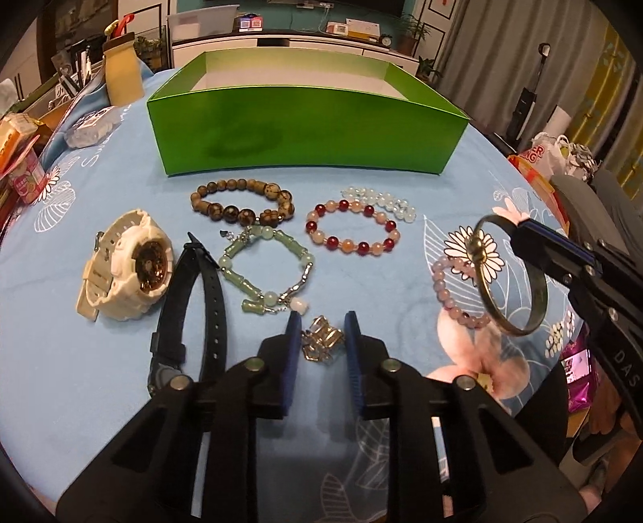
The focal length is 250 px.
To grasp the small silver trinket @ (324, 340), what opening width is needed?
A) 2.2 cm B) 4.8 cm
A
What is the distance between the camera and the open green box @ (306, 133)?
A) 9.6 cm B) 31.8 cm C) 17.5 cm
C
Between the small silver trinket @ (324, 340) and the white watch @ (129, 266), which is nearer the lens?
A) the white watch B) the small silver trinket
A
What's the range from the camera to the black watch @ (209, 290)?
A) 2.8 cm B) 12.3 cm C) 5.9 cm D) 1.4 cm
B
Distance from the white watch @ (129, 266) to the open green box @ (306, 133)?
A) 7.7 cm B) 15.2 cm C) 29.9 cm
B
